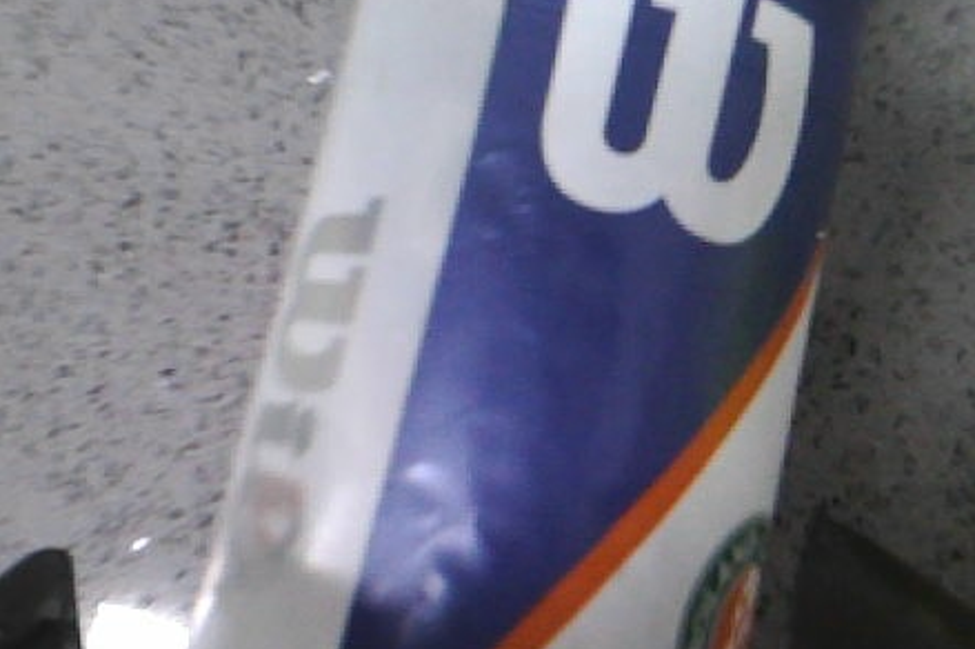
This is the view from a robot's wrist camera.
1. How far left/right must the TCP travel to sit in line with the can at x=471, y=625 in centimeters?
right: 0.3
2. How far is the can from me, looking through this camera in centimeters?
11.8
